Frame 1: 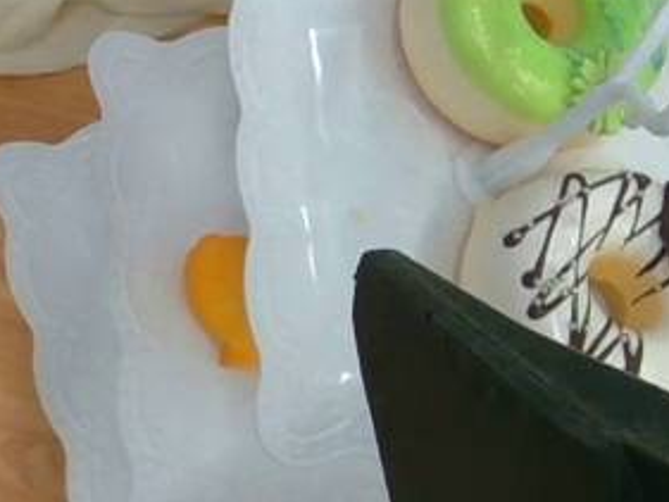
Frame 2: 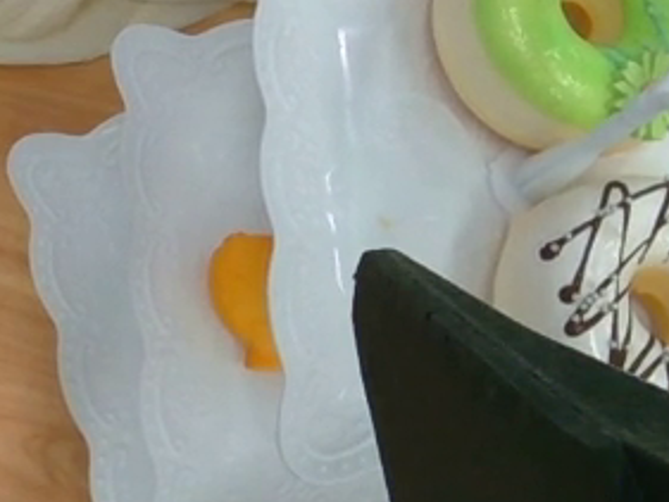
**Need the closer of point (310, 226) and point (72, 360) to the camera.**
point (310, 226)

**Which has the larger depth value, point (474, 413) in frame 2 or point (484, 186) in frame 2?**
point (484, 186) in frame 2

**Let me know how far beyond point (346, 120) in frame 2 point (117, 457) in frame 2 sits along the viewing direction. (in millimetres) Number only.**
184

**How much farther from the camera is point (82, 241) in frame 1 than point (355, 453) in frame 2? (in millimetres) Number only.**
227

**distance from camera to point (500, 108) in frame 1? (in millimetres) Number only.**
270

